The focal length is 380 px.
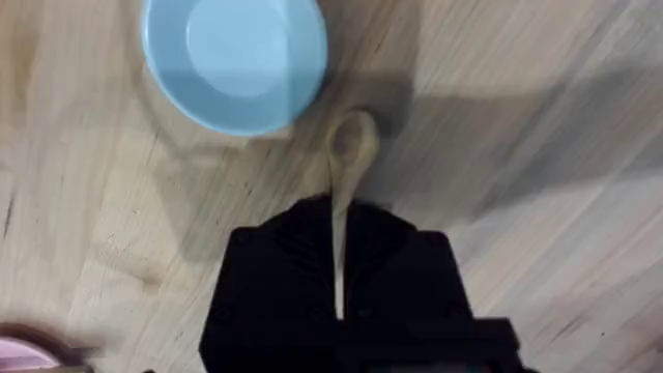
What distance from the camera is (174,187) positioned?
20.5 cm

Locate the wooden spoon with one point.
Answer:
(340, 197)

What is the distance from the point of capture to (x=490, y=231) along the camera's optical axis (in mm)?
215

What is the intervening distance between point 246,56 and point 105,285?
0.562 feet

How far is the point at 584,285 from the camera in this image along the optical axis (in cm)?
23.1

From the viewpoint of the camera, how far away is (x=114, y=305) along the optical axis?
242mm

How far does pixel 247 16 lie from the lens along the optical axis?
164 millimetres

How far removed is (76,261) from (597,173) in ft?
0.982

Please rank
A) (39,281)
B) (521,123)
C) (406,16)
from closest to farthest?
1. (406,16)
2. (521,123)
3. (39,281)

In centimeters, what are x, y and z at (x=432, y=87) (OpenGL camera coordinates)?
(4.6, 4.5, -18.0)

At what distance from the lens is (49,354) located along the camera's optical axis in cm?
24.7

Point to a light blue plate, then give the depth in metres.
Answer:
[235,57], 0.172 metres

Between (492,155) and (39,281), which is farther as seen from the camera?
(39,281)

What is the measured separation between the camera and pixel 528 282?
230mm

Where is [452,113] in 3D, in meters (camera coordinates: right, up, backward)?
(0.057, 0.033, -0.185)

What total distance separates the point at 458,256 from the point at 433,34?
0.409 feet

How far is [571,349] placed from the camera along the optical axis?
254 millimetres

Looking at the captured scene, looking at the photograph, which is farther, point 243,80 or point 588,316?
point 588,316

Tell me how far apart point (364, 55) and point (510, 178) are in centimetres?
10.1
